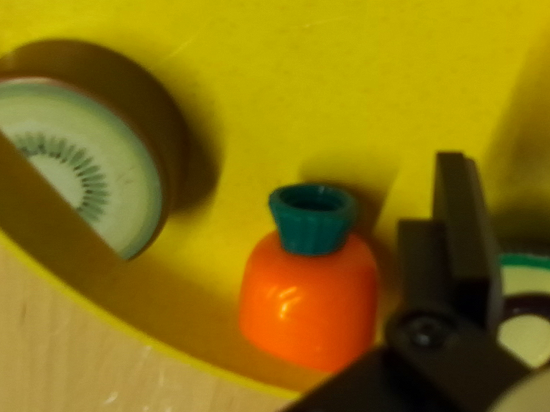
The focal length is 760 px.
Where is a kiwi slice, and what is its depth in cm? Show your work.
Pixel: (77, 141)
Opposite edges: (16, 78), (159, 227)
Apparent size = √((159 − 16)² + (227 − 78)²) = 207 px
True size ≈ 4.3 cm
Depth = focal length × true size ÷ apparent size = 760 × 4.3 ÷ 207 = 15.8 cm
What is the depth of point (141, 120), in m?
0.164
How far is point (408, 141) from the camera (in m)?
0.183
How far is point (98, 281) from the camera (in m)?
0.184
